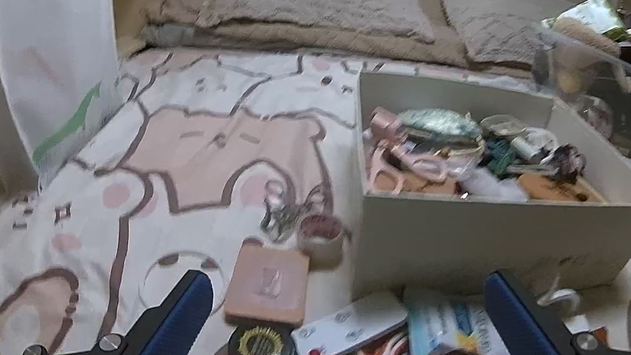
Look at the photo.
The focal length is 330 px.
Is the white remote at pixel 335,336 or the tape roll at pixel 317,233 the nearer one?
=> The white remote, I think.
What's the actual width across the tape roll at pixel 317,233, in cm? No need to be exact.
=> 4 cm
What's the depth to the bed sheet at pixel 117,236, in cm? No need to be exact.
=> Somewhere near 27 cm.
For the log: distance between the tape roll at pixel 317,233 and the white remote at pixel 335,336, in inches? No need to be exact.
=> Just about 4 in.
